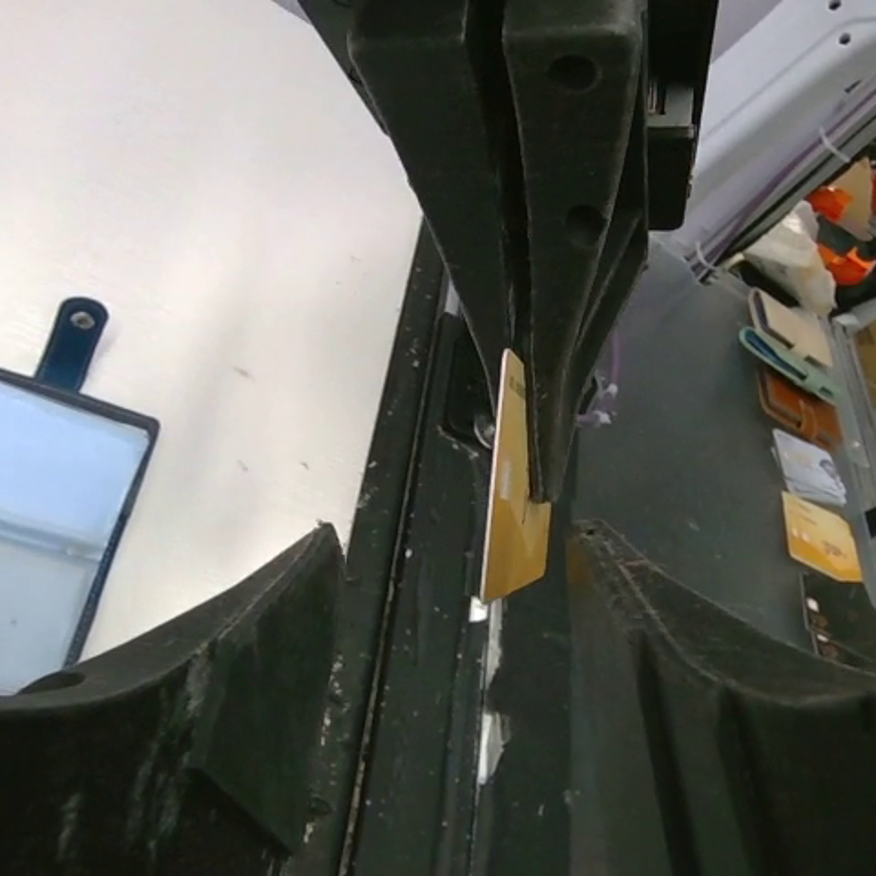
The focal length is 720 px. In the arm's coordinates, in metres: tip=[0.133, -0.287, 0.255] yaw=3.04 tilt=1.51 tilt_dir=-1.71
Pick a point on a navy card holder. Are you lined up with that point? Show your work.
Navy card holder: pixel (11, 530)
Going straight down, the gripper lands at: (200, 758)
Offset right in the picture ≈ -0.103 m
Offset up in the picture ≈ 0.080 m
Picture right, in the arm's axes = (cos(yaw), sin(yaw)) = (cos(3.04), sin(3.04)) = (-0.995, 0.101)
Picture up, in the arm's axes = (-sin(yaw), cos(yaw)) = (-0.101, -0.995)
Move = offset right × picture right + offset up × picture up = -0.103 × (-0.995, 0.101) + 0.080 × (-0.101, -0.995) = (0.094, -0.090) m
New position = tip + move = (0.133, -0.287) + (0.094, -0.090) = (0.227, -0.377) m
Length of the move = √(0.094² + (-0.090)²) = 0.130 m
Lined up (within 0.02 m)? 0.130 ≥ 0.02, so no
